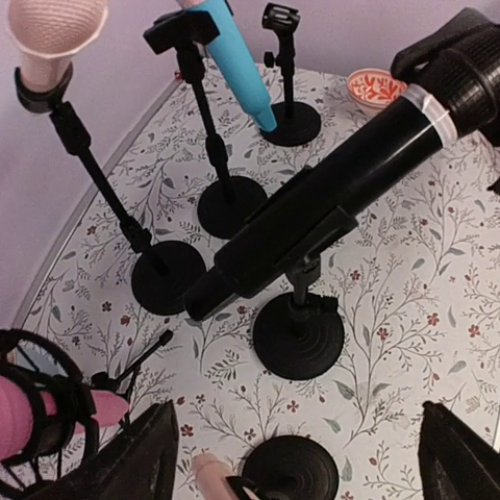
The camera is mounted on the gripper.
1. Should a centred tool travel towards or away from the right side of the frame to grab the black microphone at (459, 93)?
Towards.
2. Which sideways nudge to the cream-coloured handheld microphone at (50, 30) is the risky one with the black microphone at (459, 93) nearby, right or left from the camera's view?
Right.
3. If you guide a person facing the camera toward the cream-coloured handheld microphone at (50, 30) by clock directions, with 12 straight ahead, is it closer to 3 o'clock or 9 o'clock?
3 o'clock.
